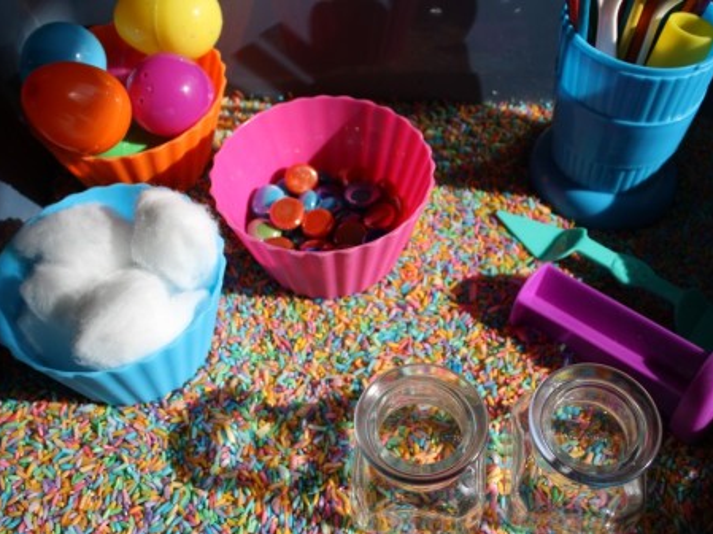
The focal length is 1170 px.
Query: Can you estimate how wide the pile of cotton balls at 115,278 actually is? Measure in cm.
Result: 8
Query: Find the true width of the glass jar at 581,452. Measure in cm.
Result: 5
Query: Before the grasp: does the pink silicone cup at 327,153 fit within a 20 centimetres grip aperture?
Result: yes
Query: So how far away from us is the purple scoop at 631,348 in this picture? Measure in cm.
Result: 46
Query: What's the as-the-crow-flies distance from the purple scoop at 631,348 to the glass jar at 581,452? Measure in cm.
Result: 5
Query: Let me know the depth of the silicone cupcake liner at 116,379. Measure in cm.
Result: 43
